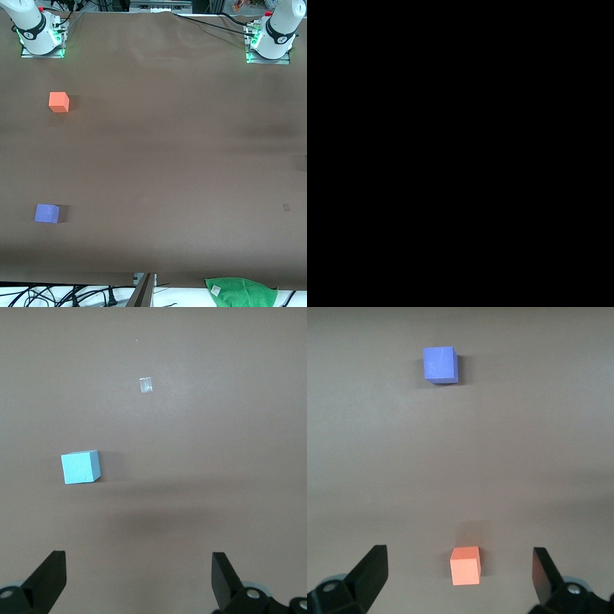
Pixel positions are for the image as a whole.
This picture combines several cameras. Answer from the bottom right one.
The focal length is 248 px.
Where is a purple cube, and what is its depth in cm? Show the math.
Location: (440, 364)
Opposite edges: (440, 346), (442, 383)
Apparent size = √((442 - 440)² + (383 - 346)²) = 37 px
Physical size ≈ 7.1 cm
Depth = focal length × physical size / apparent size = 248 × 7.1 / 37 = 47.6 cm
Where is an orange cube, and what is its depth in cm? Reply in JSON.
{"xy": [465, 566], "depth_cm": 55.5}
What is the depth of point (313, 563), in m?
0.640
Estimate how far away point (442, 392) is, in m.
0.555
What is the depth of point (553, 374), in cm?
53.7
